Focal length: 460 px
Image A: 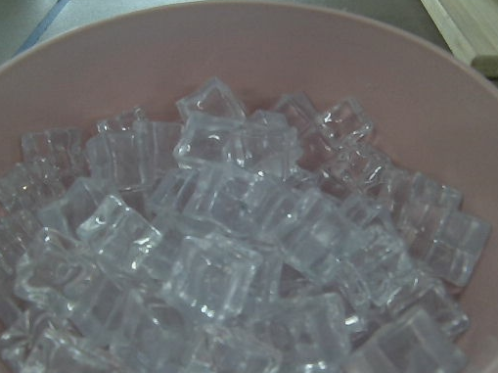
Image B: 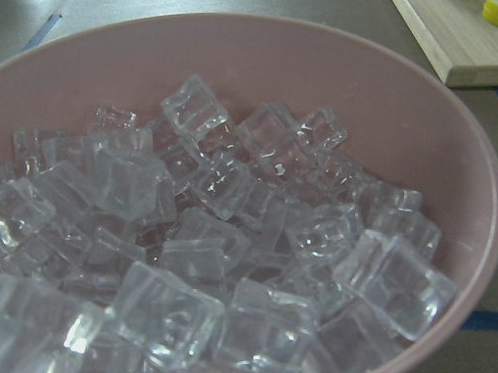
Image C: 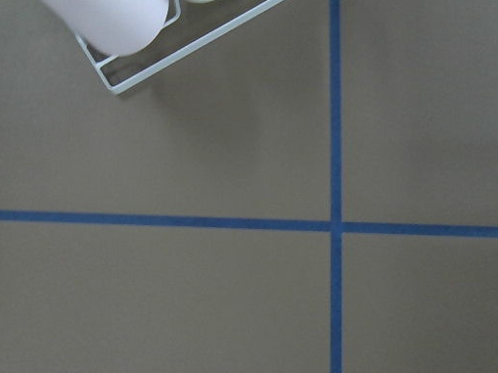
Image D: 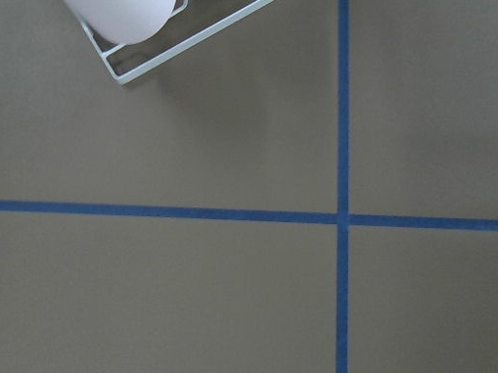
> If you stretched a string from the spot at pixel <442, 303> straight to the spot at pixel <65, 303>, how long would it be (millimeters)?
313
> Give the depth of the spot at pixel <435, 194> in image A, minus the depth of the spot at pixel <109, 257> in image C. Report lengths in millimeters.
-218
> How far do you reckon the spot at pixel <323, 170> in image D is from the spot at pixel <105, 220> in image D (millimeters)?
192
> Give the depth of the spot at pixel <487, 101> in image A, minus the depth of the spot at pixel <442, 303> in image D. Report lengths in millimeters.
-199
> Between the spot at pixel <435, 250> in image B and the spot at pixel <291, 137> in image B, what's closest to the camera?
spot at pixel <435, 250> in image B
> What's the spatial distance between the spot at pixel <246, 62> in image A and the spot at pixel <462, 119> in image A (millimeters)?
101
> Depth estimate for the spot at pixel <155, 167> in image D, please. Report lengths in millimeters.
392
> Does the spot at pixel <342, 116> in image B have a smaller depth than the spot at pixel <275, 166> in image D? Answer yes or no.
Yes.
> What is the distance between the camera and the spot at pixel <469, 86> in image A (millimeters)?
185
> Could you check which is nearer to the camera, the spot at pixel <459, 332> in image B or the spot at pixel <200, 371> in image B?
spot at pixel <200, 371> in image B
